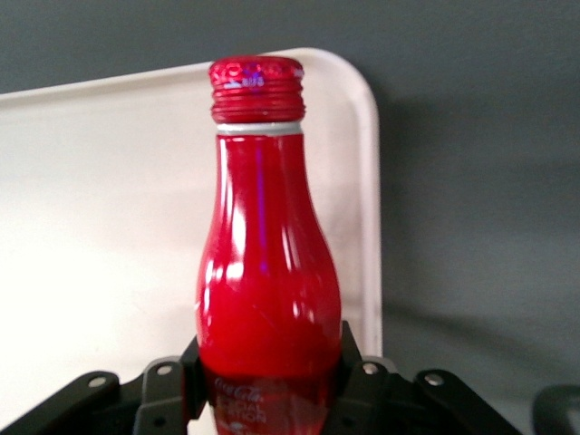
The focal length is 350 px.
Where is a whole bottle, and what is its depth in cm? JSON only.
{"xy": [268, 298], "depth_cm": 10.2}
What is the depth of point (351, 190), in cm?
16.9
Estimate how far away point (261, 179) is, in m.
0.101
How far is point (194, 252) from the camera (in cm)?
19.4
